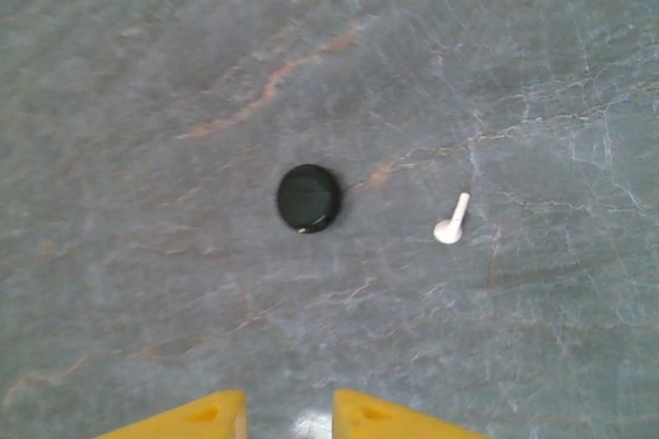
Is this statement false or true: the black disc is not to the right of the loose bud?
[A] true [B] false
A
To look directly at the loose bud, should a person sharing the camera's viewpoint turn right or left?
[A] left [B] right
B
